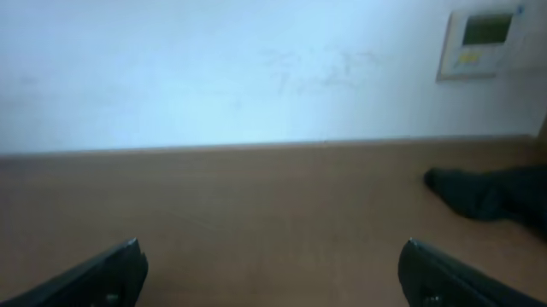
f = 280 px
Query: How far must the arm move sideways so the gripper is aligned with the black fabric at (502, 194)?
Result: 12.4in to the right
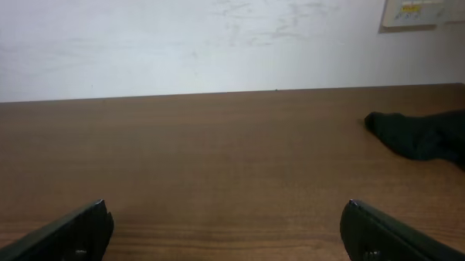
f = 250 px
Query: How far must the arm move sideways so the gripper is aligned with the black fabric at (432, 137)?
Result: 12.1in to the right
